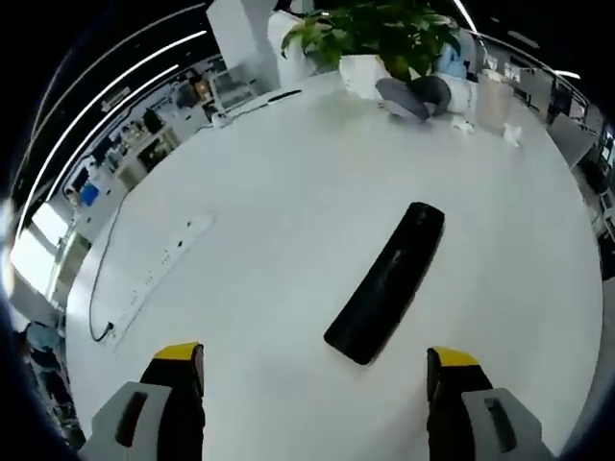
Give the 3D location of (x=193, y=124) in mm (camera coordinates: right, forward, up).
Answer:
(-1420, 1677, 1401)

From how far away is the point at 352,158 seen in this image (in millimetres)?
254

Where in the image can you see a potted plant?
(380,33)

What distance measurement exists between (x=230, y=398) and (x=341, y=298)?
130 millimetres

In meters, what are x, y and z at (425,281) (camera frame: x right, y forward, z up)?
(0.088, 0.149, -0.028)

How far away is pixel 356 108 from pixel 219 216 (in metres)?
0.361

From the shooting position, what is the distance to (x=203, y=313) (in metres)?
0.172

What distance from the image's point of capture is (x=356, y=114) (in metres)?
0.342

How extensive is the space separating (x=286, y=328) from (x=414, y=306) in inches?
4.02

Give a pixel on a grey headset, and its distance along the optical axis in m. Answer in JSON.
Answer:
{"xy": [413, 94], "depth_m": 0.232}

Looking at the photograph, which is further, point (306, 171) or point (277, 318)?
point (306, 171)

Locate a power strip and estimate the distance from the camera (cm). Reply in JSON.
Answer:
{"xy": [159, 269], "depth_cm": 22.0}

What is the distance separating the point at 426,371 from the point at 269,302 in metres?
0.139

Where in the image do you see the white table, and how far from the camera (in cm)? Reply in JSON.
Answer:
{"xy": [269, 212], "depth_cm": 22.7}

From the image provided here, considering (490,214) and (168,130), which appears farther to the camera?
(168,130)

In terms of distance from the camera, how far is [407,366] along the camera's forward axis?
117mm

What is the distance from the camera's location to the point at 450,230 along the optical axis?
16.8 cm

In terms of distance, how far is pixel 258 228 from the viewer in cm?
21.7

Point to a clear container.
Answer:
[492, 96]

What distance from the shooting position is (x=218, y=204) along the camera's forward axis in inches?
10.29

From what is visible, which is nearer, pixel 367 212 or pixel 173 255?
pixel 367 212

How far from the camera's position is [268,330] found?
15.3 cm
